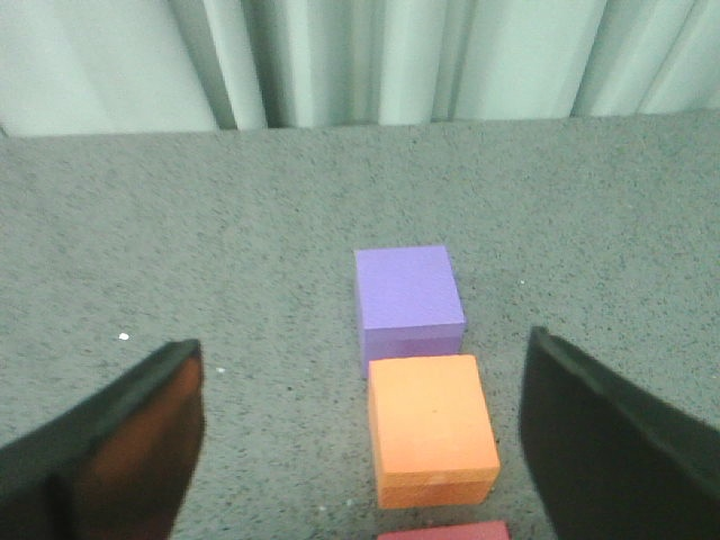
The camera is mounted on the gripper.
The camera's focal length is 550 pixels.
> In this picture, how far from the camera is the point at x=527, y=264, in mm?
430 millimetres
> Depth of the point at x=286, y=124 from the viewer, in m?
0.564 metres
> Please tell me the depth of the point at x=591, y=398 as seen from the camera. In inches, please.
3.4 inches
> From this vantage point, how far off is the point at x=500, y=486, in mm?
320 millimetres
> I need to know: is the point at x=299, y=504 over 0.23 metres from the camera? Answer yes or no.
Yes
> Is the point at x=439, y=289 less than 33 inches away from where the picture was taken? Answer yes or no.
Yes
